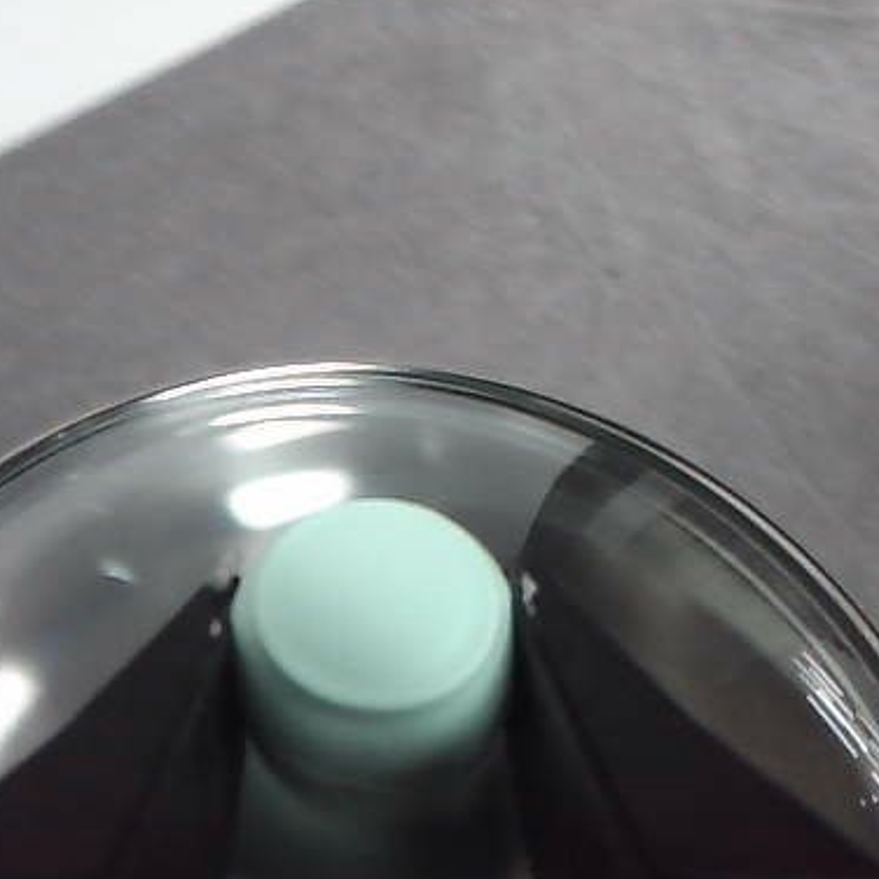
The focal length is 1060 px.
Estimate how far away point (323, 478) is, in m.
0.174
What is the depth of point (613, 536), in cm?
16.9
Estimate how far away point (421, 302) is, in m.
0.441
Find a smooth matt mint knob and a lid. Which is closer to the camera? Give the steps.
Smooth matt mint knob: at (370, 613), depth ≈ 9.9 cm
Lid: at (12, 601), depth ≈ 15.5 cm
Compare the depths: 9.9 < 15.5
Closer to the camera: smooth matt mint knob
